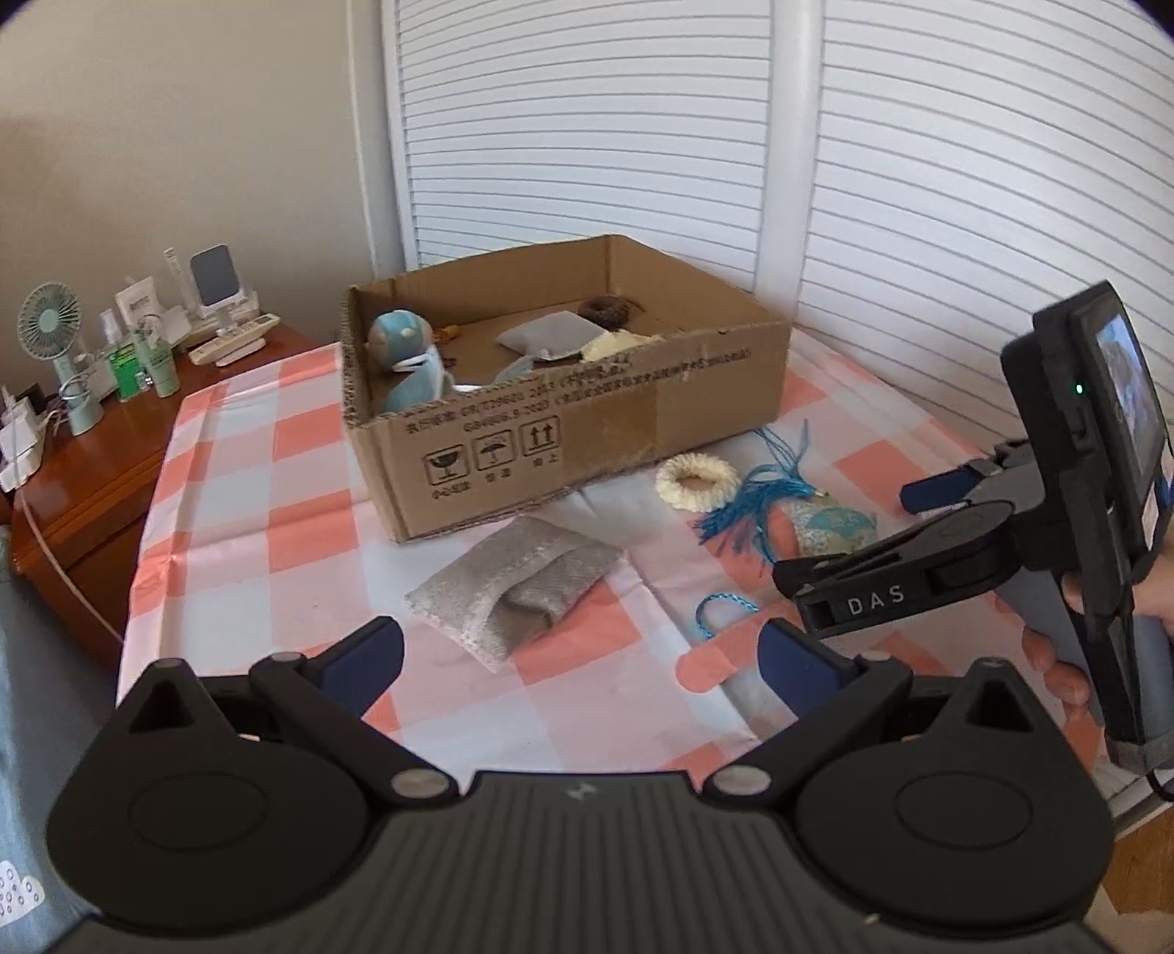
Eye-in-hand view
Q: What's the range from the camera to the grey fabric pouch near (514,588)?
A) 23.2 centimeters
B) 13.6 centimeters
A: A) 23.2 centimeters
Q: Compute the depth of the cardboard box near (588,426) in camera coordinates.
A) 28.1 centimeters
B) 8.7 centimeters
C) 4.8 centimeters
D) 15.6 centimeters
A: A) 28.1 centimeters
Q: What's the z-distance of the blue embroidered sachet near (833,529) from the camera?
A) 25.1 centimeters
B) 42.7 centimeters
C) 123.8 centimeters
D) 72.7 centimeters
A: A) 25.1 centimeters
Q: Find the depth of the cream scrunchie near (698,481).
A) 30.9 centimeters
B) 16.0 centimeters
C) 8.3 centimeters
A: A) 30.9 centimeters
